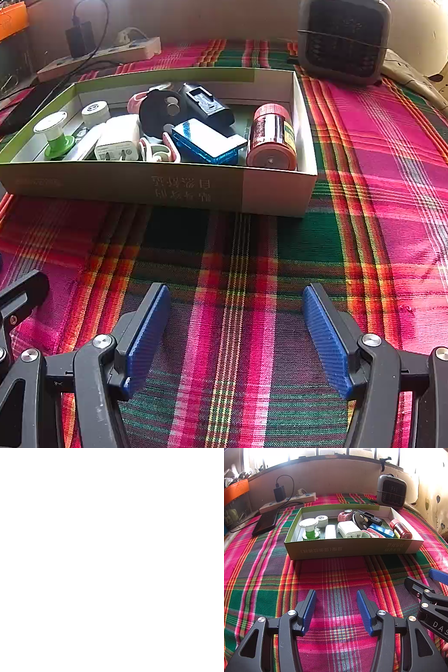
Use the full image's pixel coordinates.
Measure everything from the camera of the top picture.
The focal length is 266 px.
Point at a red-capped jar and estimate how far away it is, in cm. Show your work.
Position in the image: (273, 137)
Opposite edges: (249, 134), (295, 137)
Span in the image = √((295 - 249)² + (137 - 134)²) = 46 px
True span ≈ 2.8 cm
Distance = focal length · true span / span in the image = 266 · 2.8 / 46 = 16.2 cm
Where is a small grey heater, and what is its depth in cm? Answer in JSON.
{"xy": [343, 35], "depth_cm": 24.8}
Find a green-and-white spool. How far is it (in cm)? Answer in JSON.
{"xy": [55, 135], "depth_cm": 18.0}
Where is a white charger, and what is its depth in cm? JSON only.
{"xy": [118, 139], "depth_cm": 17.1}
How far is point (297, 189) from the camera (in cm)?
13.6
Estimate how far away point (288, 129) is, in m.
0.161
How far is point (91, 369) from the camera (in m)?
0.058
